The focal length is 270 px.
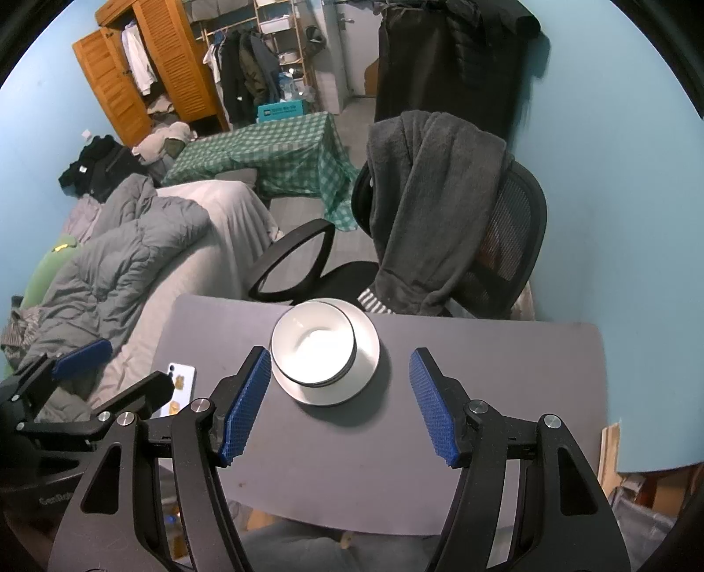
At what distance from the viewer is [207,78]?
4.537ft

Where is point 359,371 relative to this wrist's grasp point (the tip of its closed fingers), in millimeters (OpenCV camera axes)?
(24, 80, 232)

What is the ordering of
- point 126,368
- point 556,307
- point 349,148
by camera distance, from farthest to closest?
point 349,148, point 126,368, point 556,307

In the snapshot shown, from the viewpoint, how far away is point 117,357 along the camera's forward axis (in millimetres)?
734

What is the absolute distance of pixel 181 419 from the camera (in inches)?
2.74

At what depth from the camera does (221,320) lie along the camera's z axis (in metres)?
0.487

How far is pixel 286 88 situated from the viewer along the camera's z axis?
4.818ft

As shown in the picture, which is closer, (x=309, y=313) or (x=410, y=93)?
(x=309, y=313)

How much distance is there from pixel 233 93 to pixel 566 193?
2.036 metres

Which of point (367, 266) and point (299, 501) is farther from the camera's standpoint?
point (367, 266)

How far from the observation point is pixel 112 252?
0.748m

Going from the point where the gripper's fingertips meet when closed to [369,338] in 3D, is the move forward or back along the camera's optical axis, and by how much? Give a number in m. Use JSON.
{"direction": "forward", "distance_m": 0.265}

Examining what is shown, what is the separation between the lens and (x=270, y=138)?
1371 mm

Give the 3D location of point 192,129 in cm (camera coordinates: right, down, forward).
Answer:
(-125.8, -133.0, 178.0)

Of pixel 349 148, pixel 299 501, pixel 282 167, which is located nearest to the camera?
pixel 299 501

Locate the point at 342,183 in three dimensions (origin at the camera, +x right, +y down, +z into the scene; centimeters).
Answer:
(0.5, -58.4, 147.0)

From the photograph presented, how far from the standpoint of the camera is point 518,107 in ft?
2.040

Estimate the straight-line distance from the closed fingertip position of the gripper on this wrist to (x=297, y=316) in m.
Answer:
0.226

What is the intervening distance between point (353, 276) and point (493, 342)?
0.426 metres

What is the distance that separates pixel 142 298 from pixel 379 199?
0.889 m

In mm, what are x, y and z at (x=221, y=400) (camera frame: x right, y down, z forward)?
(-42, 40, 83)

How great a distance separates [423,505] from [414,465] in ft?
0.234

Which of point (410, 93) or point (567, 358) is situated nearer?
point (567, 358)

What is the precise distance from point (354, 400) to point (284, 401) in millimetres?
112

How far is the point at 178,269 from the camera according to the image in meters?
0.871

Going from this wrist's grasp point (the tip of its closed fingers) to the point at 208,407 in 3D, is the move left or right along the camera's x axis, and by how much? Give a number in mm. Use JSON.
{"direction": "left", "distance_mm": 45}

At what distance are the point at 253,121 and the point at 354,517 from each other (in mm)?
2203
